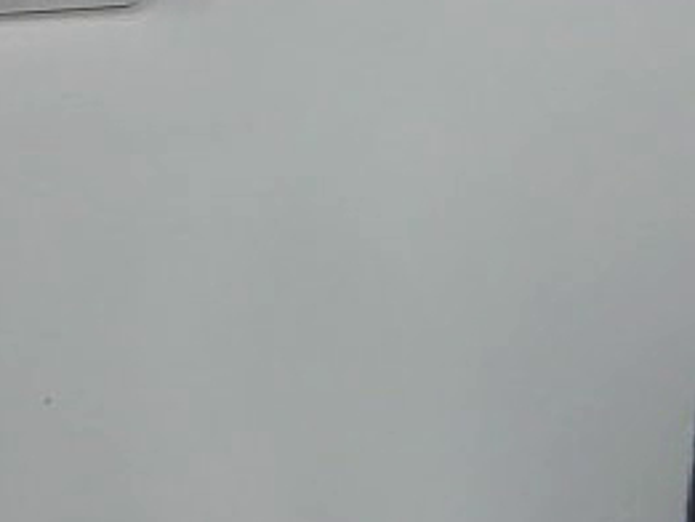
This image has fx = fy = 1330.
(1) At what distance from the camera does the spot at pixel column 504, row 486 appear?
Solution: 35.5 cm, roughly.
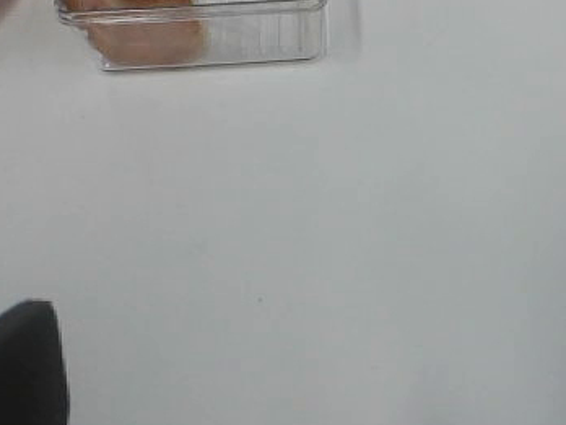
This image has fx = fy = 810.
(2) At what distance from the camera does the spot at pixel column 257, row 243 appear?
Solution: 38.0 cm, roughly.
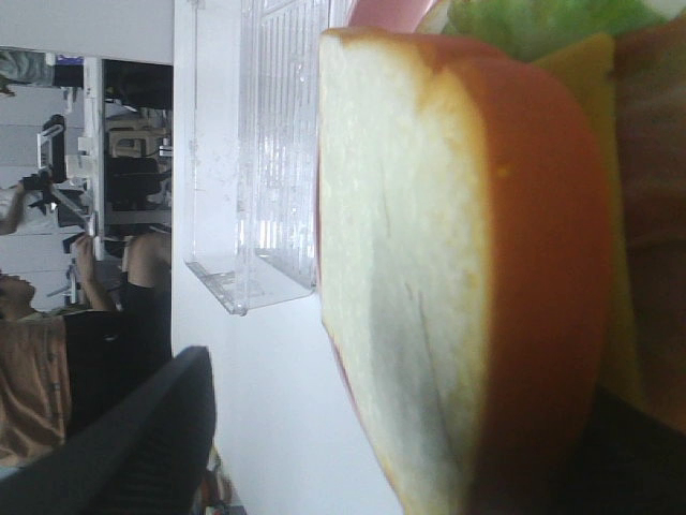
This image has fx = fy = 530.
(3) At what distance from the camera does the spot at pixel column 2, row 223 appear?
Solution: 303.2 cm, roughly.
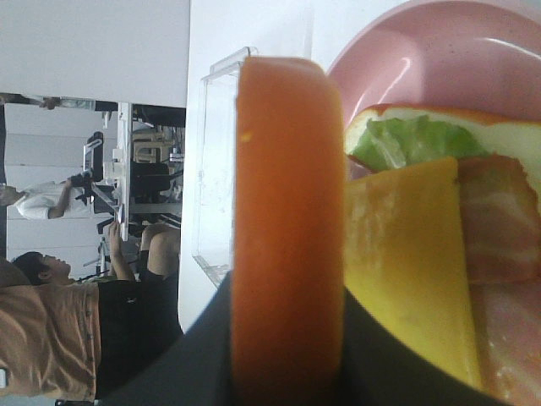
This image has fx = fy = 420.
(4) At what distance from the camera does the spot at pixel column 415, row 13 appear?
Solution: 17.8 cm, roughly.
